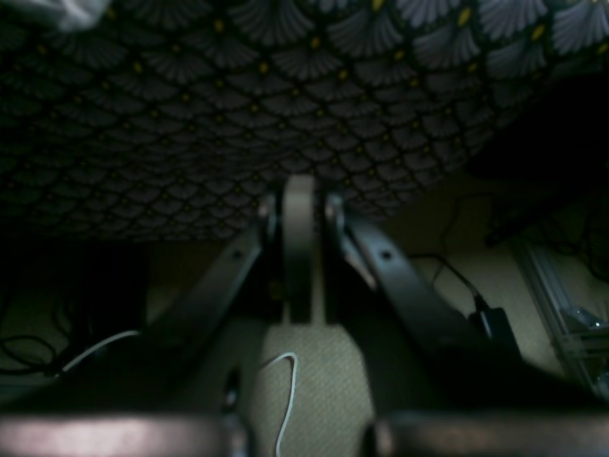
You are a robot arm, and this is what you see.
Q: Between point (229, 200) and the hanging patterned cloth @ (192, 114), what's closest to the camera? Answer in a sentence.
A: When point (229, 200) and the hanging patterned cloth @ (192, 114) are compared by distance to the camera, the closer is the hanging patterned cloth @ (192, 114).
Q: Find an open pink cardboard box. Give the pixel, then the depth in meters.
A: I'd need a view that shows the open pink cardboard box, and this one doesn't.
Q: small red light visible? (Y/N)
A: N.
